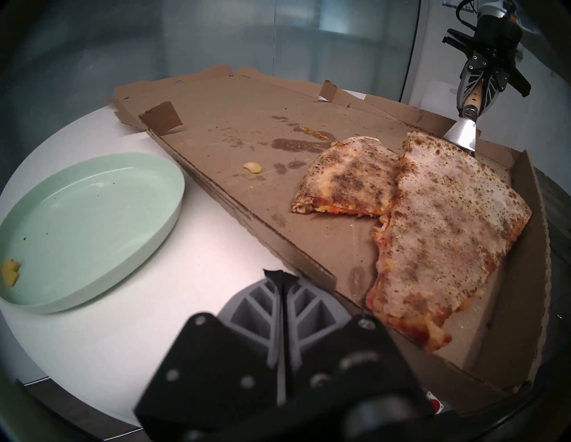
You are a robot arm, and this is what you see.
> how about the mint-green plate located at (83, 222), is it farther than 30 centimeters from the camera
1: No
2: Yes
1
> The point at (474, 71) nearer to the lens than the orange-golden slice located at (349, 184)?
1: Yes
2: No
2
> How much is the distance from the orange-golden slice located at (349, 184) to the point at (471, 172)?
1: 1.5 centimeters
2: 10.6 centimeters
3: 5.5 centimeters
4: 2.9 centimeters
2
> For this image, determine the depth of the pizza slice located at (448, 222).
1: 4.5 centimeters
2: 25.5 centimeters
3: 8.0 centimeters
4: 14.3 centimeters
4
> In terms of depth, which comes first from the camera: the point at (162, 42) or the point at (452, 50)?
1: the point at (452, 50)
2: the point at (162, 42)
2
